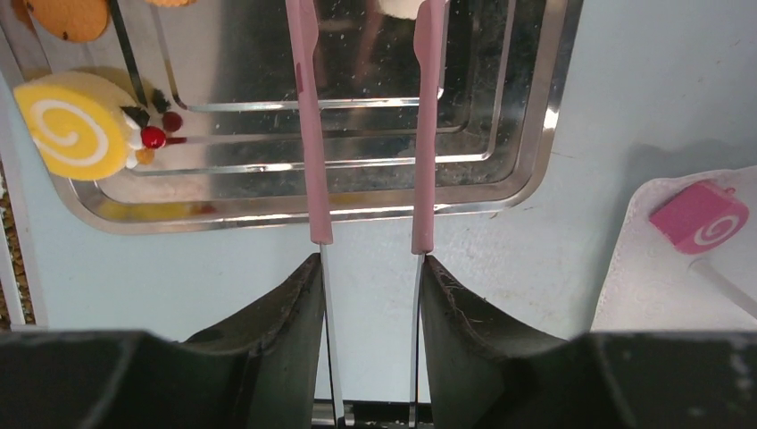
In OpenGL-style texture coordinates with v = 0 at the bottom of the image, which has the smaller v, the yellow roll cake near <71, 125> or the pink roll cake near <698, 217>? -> The pink roll cake.
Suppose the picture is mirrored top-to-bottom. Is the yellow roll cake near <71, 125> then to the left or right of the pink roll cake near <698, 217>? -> Left.
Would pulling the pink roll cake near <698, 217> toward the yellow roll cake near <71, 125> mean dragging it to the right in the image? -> No.
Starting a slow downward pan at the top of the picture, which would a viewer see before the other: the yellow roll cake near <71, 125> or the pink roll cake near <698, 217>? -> The yellow roll cake.
